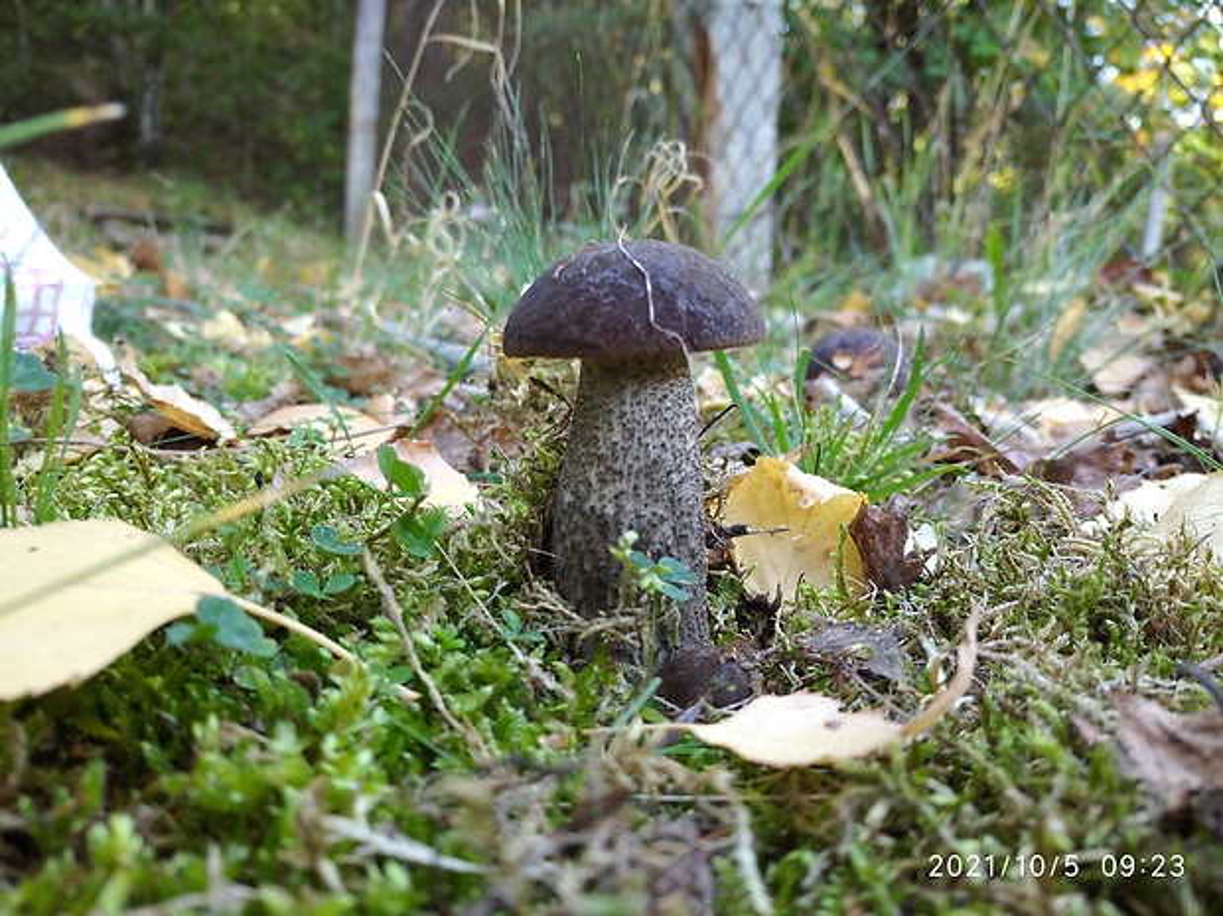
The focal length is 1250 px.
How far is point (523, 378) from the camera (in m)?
0.415
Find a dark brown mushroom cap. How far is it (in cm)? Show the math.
Position in the image: (624, 305)
Opposite edges: (509, 314), (752, 301)
Size in the image = sqrt((752 - 509)^2 + (314 - 301)^2) = 243 px
True size ≈ 5.7 cm
Depth = focal length * true size / size in the image = 1250 * 5.7 / 243 = 29.3 cm
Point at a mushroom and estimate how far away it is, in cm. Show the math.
Position in the image: (632, 411)
Opposite edges: (632, 241), (663, 656)
Size in the image = sqrt((663 - 632)^2 + (656 - 241)^2) = 416 px
True size ≈ 10.6 cm
Depth = focal length * true size / size in the image = 1250 * 10.6 / 416 = 31.9 cm
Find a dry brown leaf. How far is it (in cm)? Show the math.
Position in the image: (829, 723)
Opposite edges: (671, 727), (971, 684)
Size in the image = sqrt((971 - 671)^2 + (727 - 684)^2) = 303 px
True size ≈ 6.1 cm
Depth = focal length * true size / size in the image = 1250 * 6.1 / 303 = 25.2 cm
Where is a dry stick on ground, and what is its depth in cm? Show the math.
Position in the image: (413, 652)
Opposite edges: (361, 549), (484, 755)
Size in the image = sqrt((484 - 361)^2 + (755 - 549)^2) = 240 px
True size ≈ 5.4 cm
Depth = focal length * true size / size in the image = 1250 * 5.4 / 240 = 28.1 cm
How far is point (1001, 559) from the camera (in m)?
0.351
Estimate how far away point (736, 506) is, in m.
0.374
